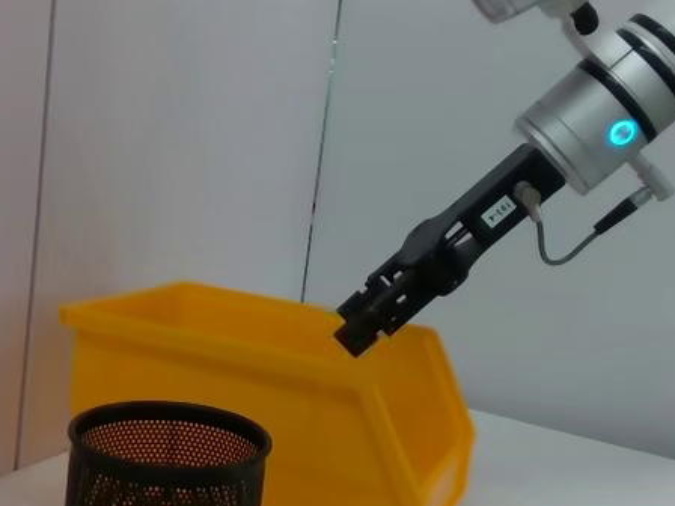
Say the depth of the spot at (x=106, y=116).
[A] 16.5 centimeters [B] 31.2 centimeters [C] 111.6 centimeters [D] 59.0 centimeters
D
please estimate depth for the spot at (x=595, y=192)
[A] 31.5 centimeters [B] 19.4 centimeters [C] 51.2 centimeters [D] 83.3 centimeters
D
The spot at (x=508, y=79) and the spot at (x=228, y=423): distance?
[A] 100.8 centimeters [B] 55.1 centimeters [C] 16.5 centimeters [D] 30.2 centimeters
B
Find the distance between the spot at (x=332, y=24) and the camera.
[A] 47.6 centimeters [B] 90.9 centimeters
B
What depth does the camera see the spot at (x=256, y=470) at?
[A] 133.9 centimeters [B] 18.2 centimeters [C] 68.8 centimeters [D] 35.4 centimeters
D
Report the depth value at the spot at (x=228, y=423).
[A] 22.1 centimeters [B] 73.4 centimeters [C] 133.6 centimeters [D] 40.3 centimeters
D
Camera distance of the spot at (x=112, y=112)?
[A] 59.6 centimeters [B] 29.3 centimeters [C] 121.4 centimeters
A
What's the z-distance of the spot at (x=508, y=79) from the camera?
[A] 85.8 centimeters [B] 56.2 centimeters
A
